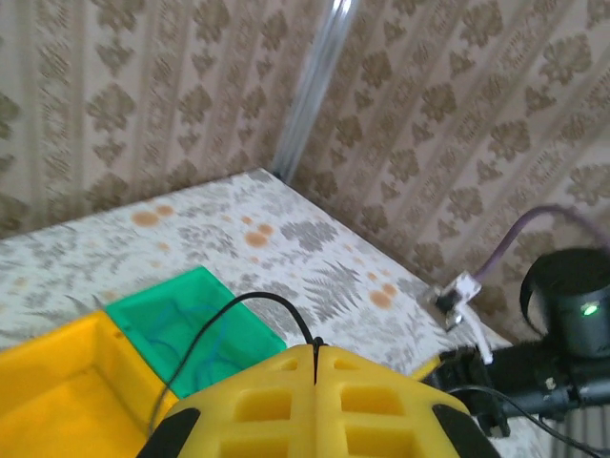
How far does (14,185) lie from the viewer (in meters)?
0.459

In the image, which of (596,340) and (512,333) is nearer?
(596,340)

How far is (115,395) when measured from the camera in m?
0.364

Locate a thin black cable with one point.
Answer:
[257, 295]

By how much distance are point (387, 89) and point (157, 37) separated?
424 mm

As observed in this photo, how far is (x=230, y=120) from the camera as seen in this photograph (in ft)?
2.279

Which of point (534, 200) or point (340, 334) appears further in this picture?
point (534, 200)

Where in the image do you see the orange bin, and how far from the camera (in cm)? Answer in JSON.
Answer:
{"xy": [48, 383], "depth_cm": 34.0}

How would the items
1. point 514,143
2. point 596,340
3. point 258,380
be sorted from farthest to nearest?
point 514,143, point 596,340, point 258,380

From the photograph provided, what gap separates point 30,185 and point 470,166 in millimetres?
685

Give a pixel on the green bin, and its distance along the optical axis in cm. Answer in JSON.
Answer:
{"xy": [192, 325], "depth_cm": 46.1}

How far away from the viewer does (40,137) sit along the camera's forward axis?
45.1 cm

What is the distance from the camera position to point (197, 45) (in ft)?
1.794

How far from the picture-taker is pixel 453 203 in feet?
2.329

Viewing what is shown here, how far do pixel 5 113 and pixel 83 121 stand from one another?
0.085 metres

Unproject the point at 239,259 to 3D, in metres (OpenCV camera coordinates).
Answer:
(-0.110, 0.047, 0.595)

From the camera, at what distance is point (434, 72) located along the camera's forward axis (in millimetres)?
664

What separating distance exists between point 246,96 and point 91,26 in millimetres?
301

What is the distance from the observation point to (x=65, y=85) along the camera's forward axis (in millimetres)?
438

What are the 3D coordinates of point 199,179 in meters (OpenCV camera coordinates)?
(-0.213, -0.097, 0.727)
